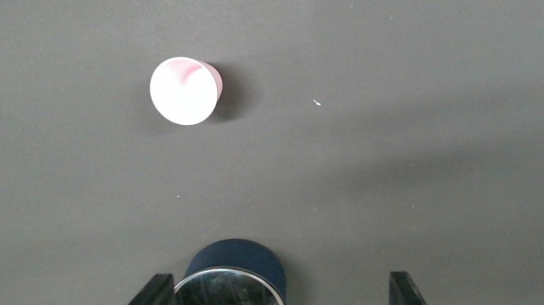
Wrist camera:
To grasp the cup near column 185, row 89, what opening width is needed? Approximately 7.7cm
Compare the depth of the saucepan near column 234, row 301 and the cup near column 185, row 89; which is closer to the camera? The cup
